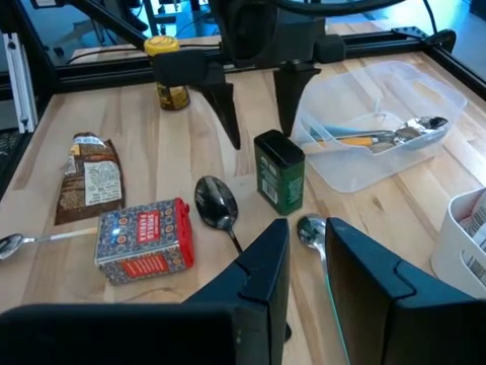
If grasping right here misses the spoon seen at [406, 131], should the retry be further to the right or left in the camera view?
Right
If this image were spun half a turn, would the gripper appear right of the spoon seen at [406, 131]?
Yes
